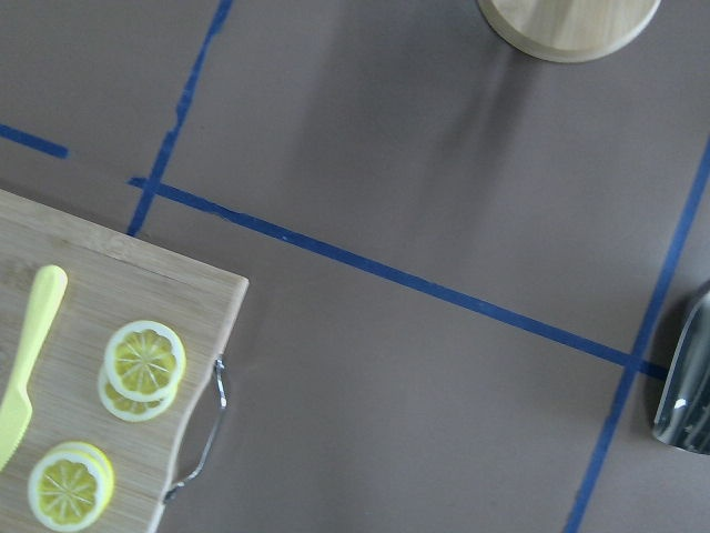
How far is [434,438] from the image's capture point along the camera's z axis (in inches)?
15.56

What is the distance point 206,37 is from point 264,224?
15.7 centimetres

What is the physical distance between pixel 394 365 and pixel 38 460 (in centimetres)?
27.4

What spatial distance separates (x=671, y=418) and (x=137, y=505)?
0.402 m

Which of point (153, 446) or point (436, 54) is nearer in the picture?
point (153, 446)

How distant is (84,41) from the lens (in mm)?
408

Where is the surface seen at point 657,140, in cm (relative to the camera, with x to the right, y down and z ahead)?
(23.6, -9.8, 40.1)

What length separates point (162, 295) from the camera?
38.5cm

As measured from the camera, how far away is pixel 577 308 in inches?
15.66

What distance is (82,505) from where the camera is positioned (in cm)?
37.2

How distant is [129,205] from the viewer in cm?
40.3

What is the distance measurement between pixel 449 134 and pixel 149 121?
0.237 m

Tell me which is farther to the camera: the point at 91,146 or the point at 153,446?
the point at 91,146

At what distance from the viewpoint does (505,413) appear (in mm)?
396

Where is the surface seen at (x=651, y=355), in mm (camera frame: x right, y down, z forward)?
(228, 70, 396)

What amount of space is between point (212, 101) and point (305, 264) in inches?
5.86

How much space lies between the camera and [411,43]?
40.6 centimetres

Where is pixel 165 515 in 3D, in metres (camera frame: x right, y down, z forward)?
(-0.146, 0.192, 0.391)

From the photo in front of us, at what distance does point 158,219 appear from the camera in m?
0.402

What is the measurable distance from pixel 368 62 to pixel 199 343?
0.254m
